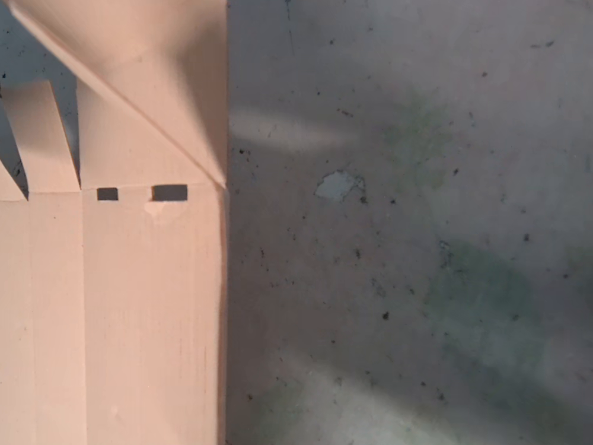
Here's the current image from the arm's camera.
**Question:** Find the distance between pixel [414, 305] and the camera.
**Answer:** 5.9 in

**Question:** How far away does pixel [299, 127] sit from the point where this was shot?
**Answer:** 6.6 in

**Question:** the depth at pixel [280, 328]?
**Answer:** 6.3 in

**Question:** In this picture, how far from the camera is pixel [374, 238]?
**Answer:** 6.1 in

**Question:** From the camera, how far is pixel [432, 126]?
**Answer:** 6.1 in

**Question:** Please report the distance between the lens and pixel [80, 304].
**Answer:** 6.0 in

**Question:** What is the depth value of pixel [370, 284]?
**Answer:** 6.1 in

